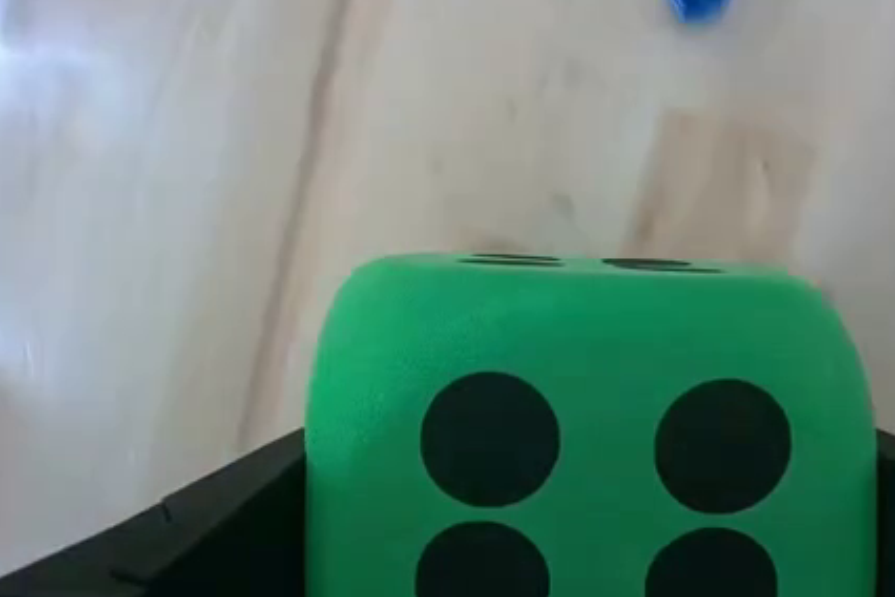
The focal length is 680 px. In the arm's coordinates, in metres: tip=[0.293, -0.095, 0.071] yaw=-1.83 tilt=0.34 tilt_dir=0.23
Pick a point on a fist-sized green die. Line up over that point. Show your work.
Fist-sized green die: pixel (593, 486)
Spot straight below the gripper: (587, 442)
Error right in the picture ≈ 0.003 m
Error up in the picture ≈ 0.002 m
Picture right, in the arm's axes = (cos(yaw), sin(yaw)) = (cos(-1.83), sin(-1.83)) = (-0.256, -0.967)
Picture up, in the arm's axes = (-sin(yaw), cos(yaw)) = (0.967, -0.256)
Move = error right * picture right + error up * picture up = 0.003 * (-0.256, -0.967) + 0.002 * (0.967, -0.256) = (0.001, -0.003) m
Goal = tip + move = (0.293, -0.095) + (0.001, -0.003) = (0.294, -0.098) m
Distance to move = sqrt(0.001^2 + (-0.003)^2) = 0.003 m
Lined up before the move (within 0.02 m)? 0.003 < 0.02, so yes
